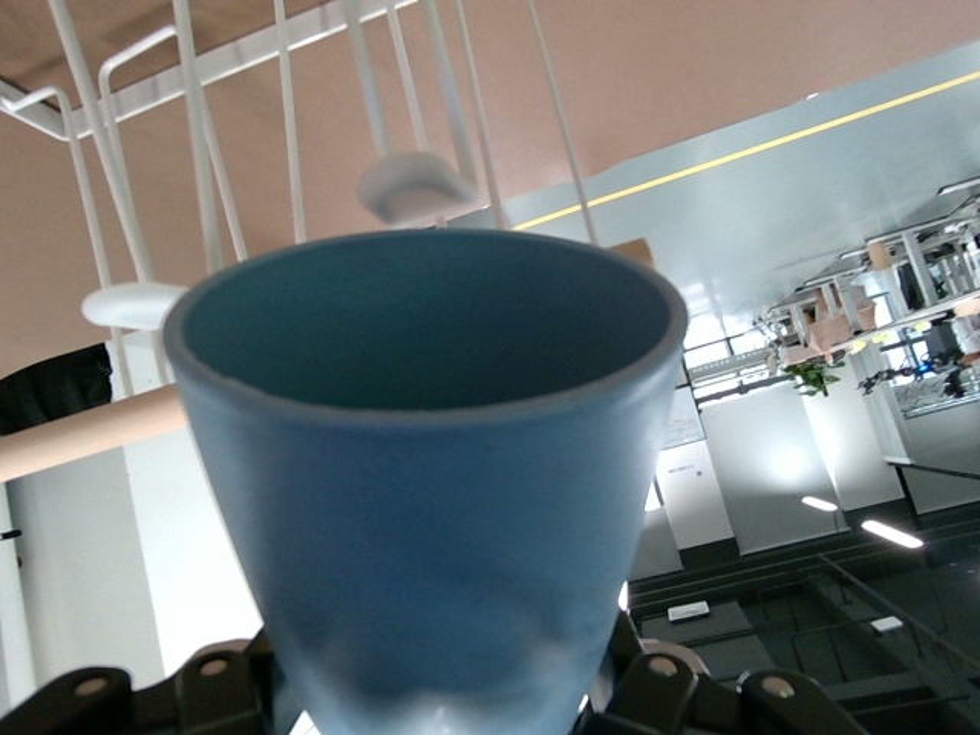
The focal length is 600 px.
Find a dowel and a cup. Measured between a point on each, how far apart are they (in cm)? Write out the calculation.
Dowel: at (77, 437), depth ~ 18.4 cm
Cup: at (431, 490), depth ~ 6.8 cm
Gap across the image ~ 12.3 cm
Depth gap = 18.4 - 6.8 = 11.6 cm
Total distance = sqrt(gap across the image**2 + depth gap**2) = sqrt(12.3**2 + 11.6**2) = 16.9 cm
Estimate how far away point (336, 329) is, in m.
0.116
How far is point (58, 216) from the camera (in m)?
0.363
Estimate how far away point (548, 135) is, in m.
0.417
